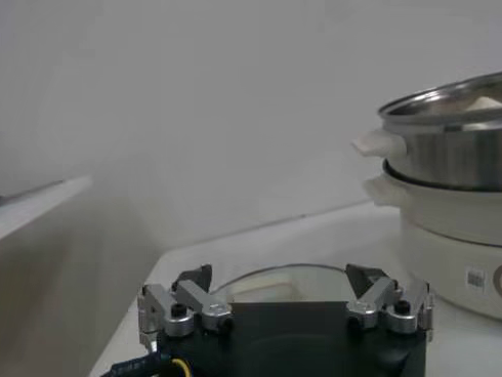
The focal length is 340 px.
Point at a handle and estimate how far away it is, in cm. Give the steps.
Location: (383, 144)
Endpoints: (351, 143), (405, 143)
Size in the image = 405 − 351 = 54 px
Real size ≈ 6.3 cm
Distance from the camera = focal length × real size / size in the image = 340 × 6.3 / 54 = 39.7 cm
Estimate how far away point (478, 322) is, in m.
0.340
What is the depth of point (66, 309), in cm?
81.9
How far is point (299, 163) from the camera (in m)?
0.713
